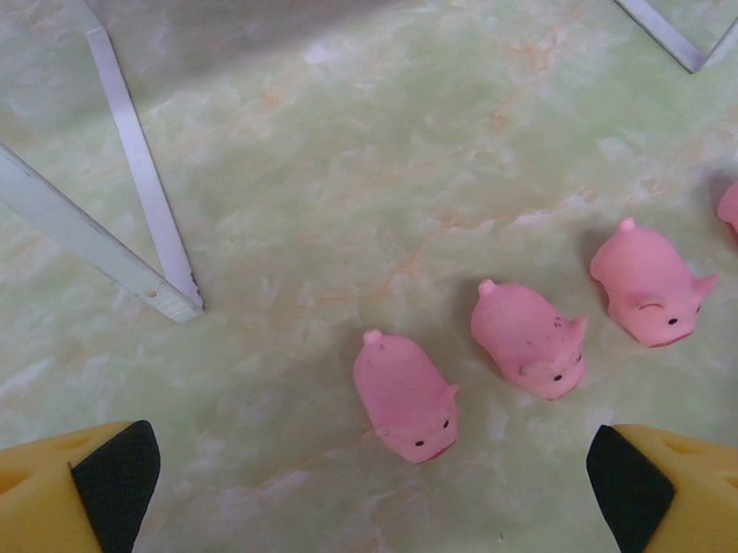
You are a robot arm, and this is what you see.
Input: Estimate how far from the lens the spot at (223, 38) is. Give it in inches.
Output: 10.4
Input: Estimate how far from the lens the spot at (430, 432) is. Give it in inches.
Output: 6.0
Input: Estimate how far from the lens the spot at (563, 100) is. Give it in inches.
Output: 9.1
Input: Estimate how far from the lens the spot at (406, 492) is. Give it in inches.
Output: 6.6
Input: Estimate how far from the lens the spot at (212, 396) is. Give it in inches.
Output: 7.2
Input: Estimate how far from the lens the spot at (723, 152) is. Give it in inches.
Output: 8.4
